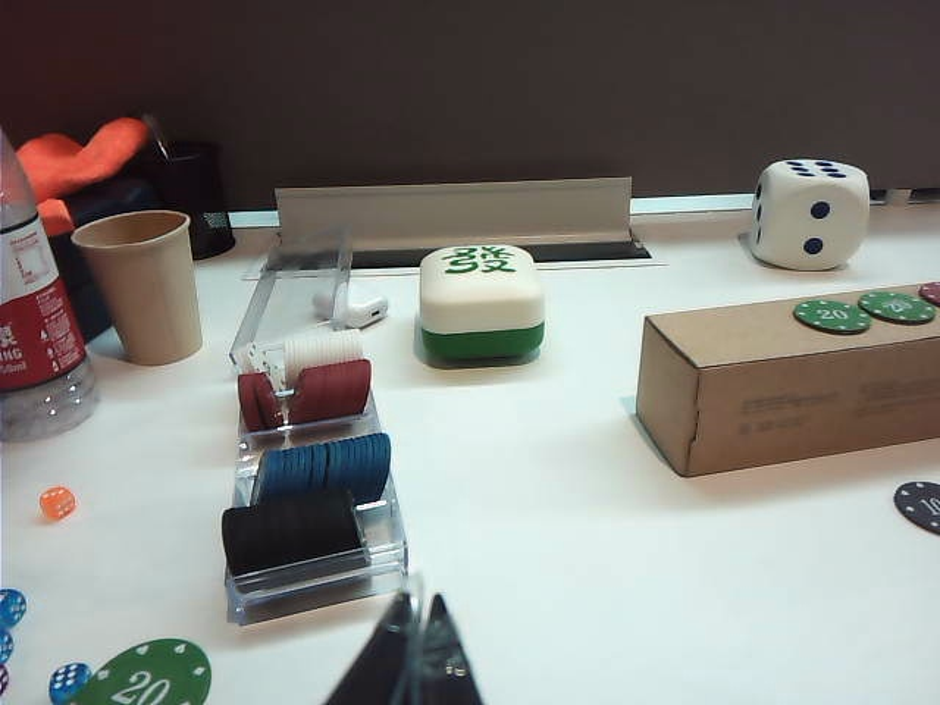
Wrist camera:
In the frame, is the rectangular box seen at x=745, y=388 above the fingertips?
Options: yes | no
yes
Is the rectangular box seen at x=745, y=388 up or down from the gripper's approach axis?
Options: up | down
down
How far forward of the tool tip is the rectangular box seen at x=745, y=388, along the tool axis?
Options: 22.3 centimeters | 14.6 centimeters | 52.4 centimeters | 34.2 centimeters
22.3 centimeters
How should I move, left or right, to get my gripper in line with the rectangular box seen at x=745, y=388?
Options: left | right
right
